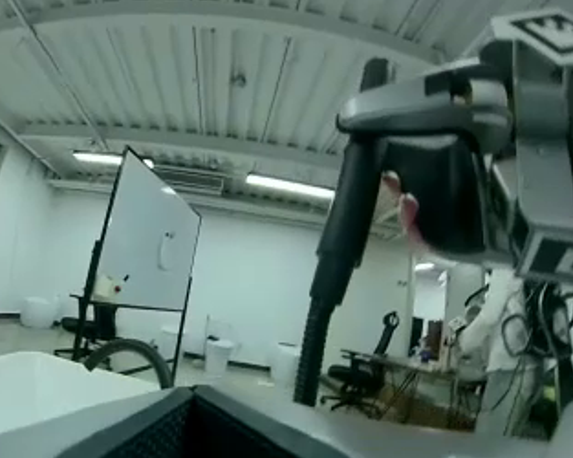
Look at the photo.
Tell me if the whiteboard near 152,242 is nearer to the camera than 2.3 ft. Answer in JSON.
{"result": false}
Looking at this photo, is the point at 0,361 farther from the camera than the point at 50,372? Answer in JSON.
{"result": false}
How far away from the viewer does the point at 19,294 sit in feet? Roughly is fine. Answer in JSON.
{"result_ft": 10}
Need to know the nearer one: the point at 140,2 or the point at 141,90. Answer in JSON.
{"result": "point at 140,2"}
distance the whiteboard near 152,242 and the point at 50,372
(in feet) Roughly is fine. Answer in JSON.
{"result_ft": 3}
Out of the point at 343,76 and the point at 66,136, which one is the farther away? Answer in JSON.
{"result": "point at 66,136"}
